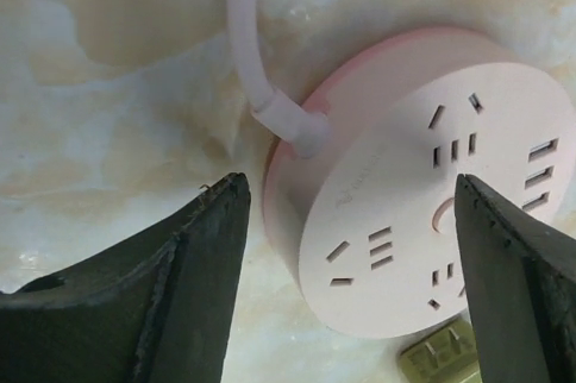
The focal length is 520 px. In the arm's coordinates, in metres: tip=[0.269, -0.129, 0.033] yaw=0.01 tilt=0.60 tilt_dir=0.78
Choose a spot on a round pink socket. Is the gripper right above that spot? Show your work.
Round pink socket: at (433, 193)
Spot straight below the gripper: (351, 188)
Error right in the image: about 0.025 m
Error up in the image: about -0.005 m
Image right, in the arm's axes = (cos(yaw), sin(yaw)) = (cos(0.01), sin(0.01)) = (1.000, 0.010)
Image up, in the arm's axes = (-sin(yaw), cos(yaw)) = (-0.010, 1.000)
Move = error right * image right + error up * image up = 0.025 * (1.000, 0.010) + (-0.005) * (-0.010, 1.000) = (0.025, -0.005) m
Goal = tip + move = (0.269, -0.129) + (0.025, -0.005) = (0.294, -0.134) m
Distance to move = sqrt(0.025^2 + (-0.005)^2) = 0.025 m
Lined up (within 0.02 m)? 0.025 >= 0.02, so no
